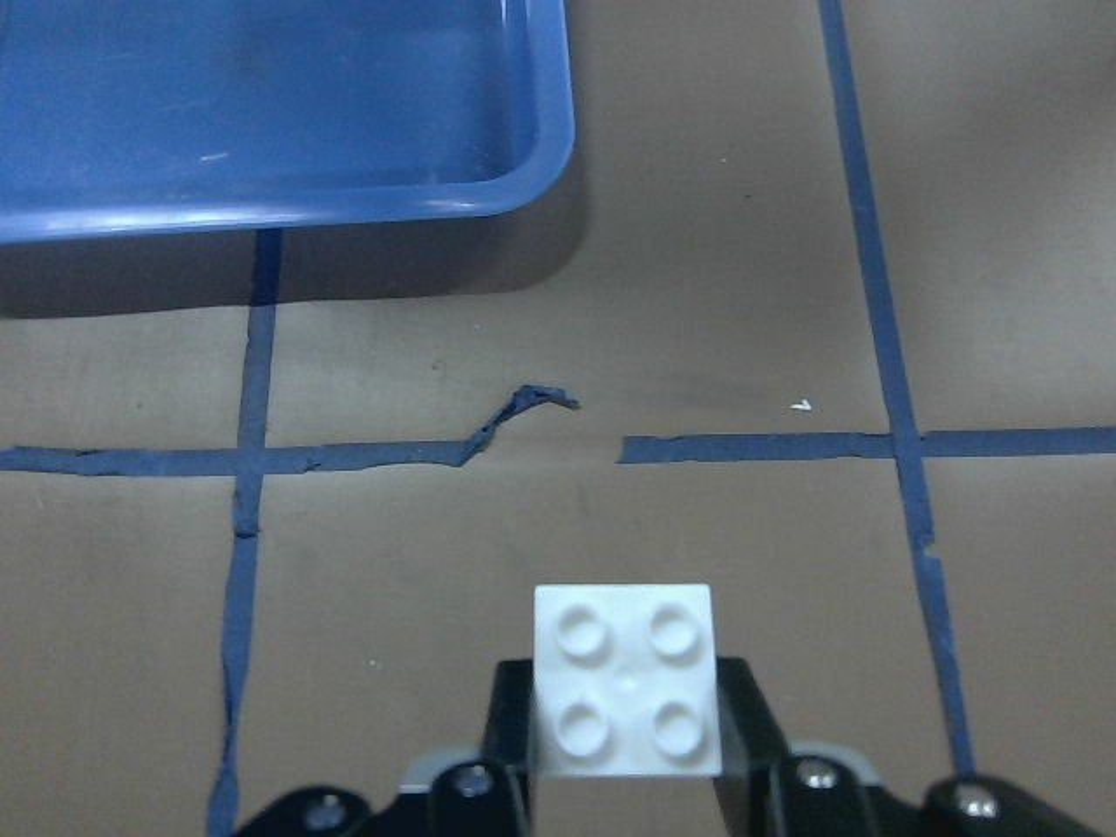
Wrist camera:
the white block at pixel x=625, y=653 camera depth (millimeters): 143
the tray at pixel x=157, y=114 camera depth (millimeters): 337
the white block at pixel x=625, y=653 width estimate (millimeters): 31
